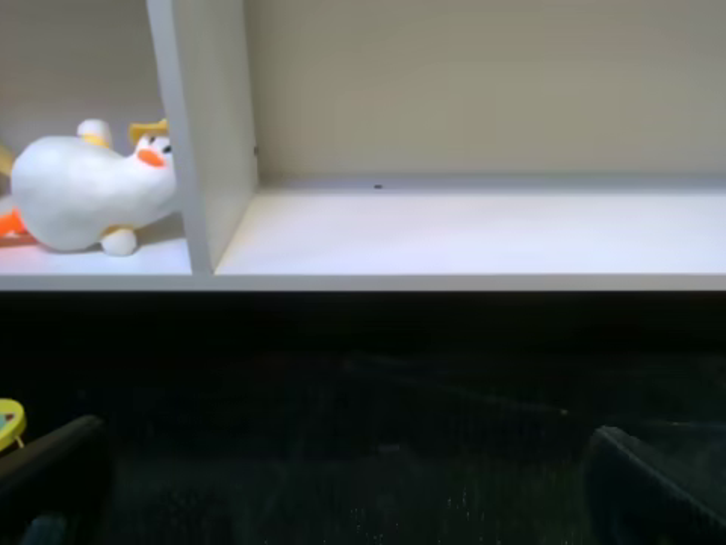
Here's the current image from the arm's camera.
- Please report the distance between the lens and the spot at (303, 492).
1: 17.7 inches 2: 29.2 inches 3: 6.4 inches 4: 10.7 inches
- 4
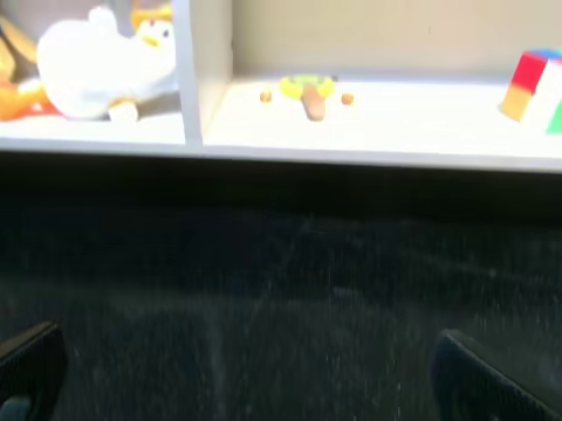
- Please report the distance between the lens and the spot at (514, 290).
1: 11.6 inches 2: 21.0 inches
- 1
